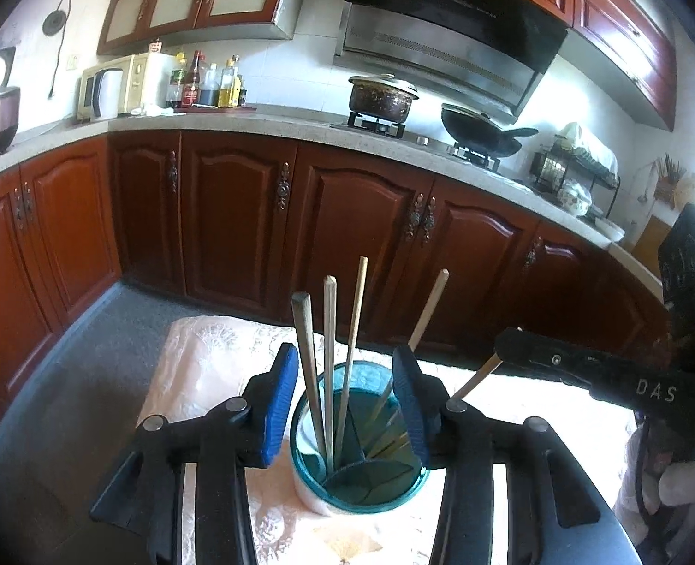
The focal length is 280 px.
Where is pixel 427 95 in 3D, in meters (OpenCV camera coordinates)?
(0.366, -0.844, 1.052)

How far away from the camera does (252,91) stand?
1078mm

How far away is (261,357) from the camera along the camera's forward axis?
32.3 centimetres

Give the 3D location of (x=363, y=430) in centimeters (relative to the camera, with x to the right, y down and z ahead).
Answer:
(1.5, 13.5, 23.7)

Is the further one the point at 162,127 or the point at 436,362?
the point at 436,362

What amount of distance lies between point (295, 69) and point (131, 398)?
147.8 centimetres

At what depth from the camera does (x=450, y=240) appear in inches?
33.12

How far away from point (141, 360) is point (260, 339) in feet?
2.681

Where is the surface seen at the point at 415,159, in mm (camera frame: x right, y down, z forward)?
(184, -333, 706)

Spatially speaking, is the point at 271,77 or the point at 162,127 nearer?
the point at 162,127

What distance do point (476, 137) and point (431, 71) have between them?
44.2 cm

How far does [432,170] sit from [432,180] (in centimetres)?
3.4

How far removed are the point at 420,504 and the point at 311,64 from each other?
1.478 m

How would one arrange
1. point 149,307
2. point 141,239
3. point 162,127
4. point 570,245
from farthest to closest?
point 149,307
point 141,239
point 570,245
point 162,127

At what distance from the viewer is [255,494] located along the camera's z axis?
0.218 metres

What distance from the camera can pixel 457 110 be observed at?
0.801 metres

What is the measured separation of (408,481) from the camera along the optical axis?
7.09 inches

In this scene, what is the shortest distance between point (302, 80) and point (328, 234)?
813 mm

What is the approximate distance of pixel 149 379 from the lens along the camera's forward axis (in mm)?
763

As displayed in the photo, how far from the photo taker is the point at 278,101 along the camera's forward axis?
1.108 m

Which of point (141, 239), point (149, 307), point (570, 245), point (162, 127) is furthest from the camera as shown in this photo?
point (149, 307)

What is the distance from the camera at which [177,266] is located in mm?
960
